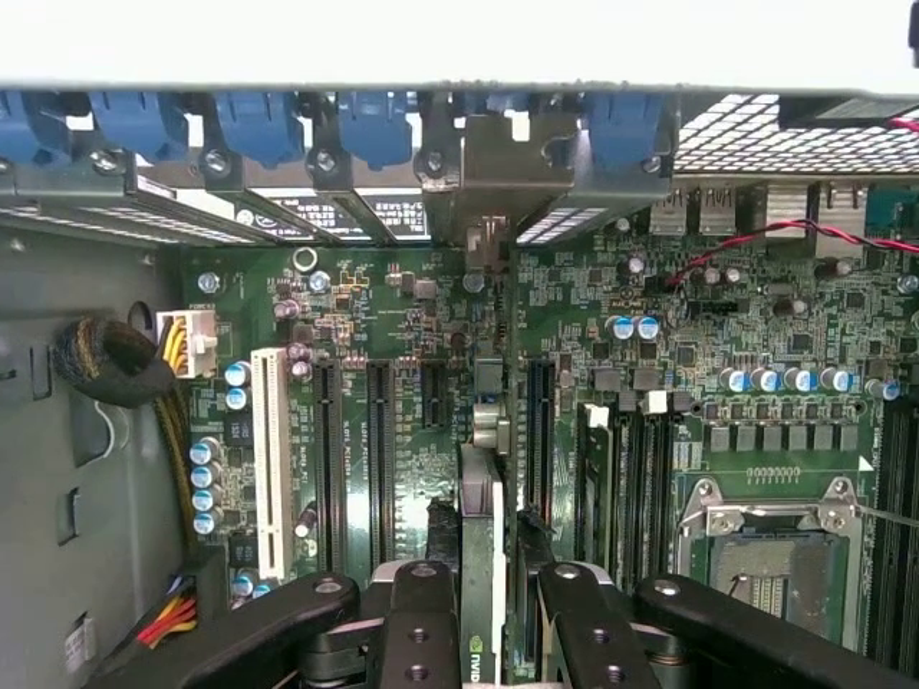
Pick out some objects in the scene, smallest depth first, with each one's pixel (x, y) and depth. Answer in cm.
1. blue plastic latch: [151, 125], 9.2 cm
2. blue plastic latch: [33, 129], 9.2 cm
3. blue plastic latch: [264, 128], 9.2 cm
4. blue plastic latch: [622, 127], 9.3 cm
5. blue plastic latch: [374, 127], 9.4 cm
6. black cable bundle: [108, 361], 15.8 cm
7. white power connector: [196, 356], 19.7 cm
8. white pci slot: [269, 369], 20.3 cm
9. blue cylindrical capacitor: [648, 327], 21.0 cm
10. black expansion slot: [434, 383], 21.0 cm
11. black expansion slot: [379, 373], 21.6 cm
12. black expansion slot: [540, 373], 21.7 cm
13. black expansion slot: [329, 464], 22.0 cm
14. green motherboard: [714, 425], 22.3 cm
15. black expansion slot: [585, 488], 22.3 cm
16. black expansion slot: [893, 623], 23.2 cm

